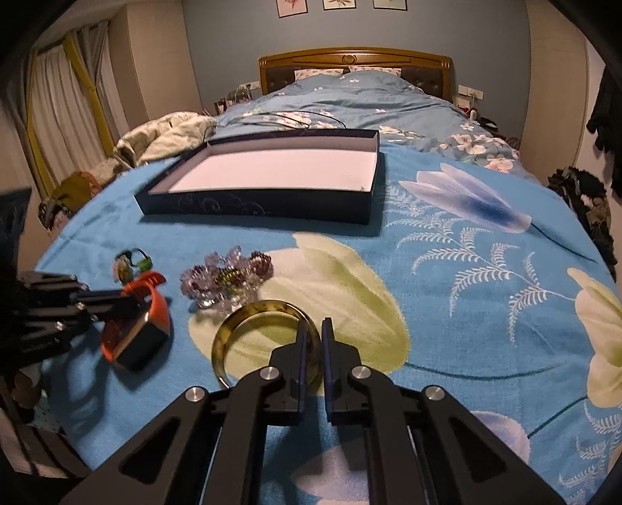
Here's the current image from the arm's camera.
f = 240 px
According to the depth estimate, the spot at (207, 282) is 14 cm from the camera.
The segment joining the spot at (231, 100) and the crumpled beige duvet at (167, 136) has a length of 184 cm.
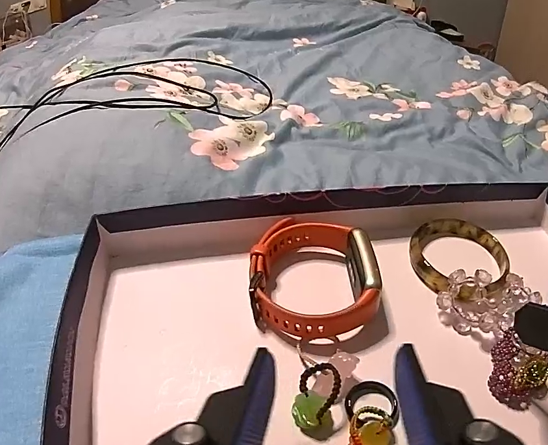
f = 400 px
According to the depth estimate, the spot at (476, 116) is 65 cm from the camera.
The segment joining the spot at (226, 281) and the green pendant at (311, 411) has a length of 9 cm.
